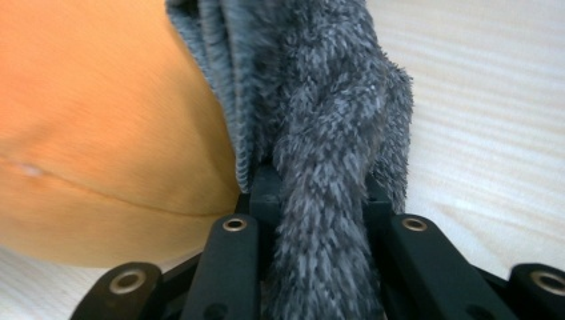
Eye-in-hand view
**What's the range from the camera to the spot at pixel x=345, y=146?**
7.9 centimetres.

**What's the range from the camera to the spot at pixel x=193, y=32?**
9.0 centimetres.

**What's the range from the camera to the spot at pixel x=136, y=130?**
10.0 centimetres.

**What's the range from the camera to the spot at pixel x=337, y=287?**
6.4 centimetres.

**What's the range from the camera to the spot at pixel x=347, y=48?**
9.0 centimetres.

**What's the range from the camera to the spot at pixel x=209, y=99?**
9.5 centimetres.

